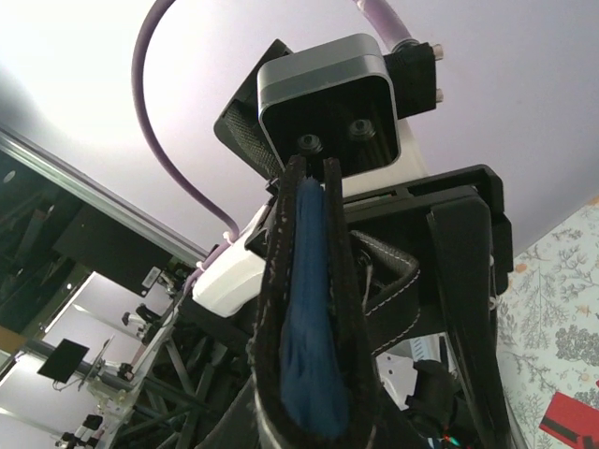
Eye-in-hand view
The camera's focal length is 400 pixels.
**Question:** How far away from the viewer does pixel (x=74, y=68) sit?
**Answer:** Approximately 66.7 centimetres.

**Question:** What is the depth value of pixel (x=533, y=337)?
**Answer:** Estimated at 58.9 centimetres.

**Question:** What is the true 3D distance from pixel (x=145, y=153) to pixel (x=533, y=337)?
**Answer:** That's roughly 71.6 centimetres.

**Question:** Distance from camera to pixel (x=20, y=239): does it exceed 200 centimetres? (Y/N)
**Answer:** Y.

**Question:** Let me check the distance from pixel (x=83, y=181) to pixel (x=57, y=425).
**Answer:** It's about 331.9 centimetres.

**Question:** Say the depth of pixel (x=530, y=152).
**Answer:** Close to 66.4 centimetres.

